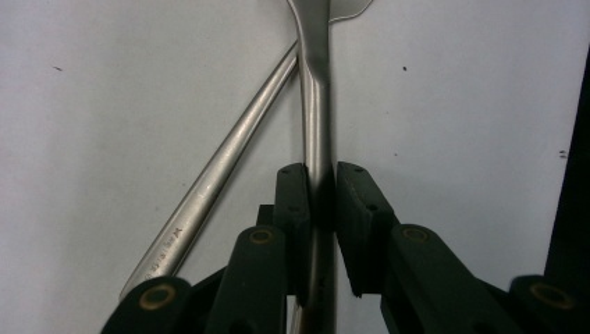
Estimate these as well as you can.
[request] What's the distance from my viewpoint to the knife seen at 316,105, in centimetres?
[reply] Its depth is about 9.7 cm.
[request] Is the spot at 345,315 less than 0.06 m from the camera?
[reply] no
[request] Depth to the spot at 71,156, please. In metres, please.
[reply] Roughly 0.116 m.
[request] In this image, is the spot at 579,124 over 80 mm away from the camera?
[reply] yes
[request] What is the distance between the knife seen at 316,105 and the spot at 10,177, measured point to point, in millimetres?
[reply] approx 122 mm
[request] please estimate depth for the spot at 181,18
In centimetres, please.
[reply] Somewhere near 11.6 cm.
